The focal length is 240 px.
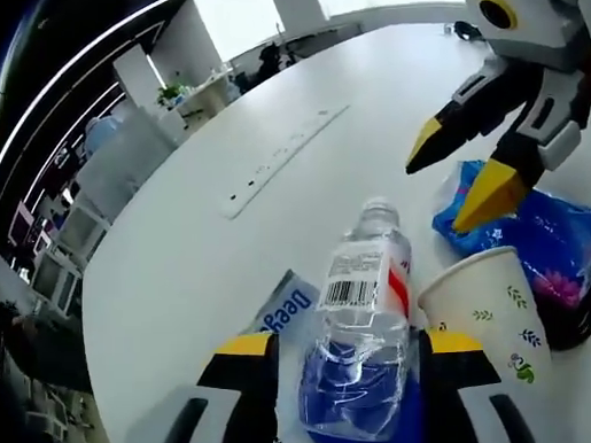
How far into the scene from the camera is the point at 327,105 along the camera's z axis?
17.47 inches

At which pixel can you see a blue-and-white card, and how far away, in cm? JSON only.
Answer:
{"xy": [286, 307], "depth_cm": 17.9}

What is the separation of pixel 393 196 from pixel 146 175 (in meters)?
1.028

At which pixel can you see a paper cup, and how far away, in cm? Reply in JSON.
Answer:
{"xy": [490, 307], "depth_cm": 7.7}

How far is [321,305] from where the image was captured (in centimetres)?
12.6

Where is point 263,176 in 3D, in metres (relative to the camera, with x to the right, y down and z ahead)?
(-0.049, -0.067, 0.355)

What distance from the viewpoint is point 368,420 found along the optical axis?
0.095 meters

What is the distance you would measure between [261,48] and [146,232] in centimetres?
254.9

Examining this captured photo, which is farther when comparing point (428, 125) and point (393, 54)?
point (393, 54)

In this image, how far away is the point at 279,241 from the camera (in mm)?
254

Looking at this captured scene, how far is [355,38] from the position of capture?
1.045m

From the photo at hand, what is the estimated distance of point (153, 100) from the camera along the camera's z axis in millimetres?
3934

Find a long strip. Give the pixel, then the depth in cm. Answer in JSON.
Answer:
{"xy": [284, 161], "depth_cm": 35.6}

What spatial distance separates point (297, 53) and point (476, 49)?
7.515 feet

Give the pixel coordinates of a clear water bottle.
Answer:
(366, 304)

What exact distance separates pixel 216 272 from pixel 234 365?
0.199m

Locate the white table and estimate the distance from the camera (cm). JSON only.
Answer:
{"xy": [295, 109], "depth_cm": 49.4}

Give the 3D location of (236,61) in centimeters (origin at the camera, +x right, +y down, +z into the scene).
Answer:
(-75.5, -180.6, 228.9)

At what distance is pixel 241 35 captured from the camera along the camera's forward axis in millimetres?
2800

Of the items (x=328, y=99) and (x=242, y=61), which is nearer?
(x=328, y=99)

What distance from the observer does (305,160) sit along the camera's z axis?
33.5 centimetres

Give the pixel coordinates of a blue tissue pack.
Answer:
[553, 235]

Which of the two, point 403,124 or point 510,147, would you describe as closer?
point 510,147
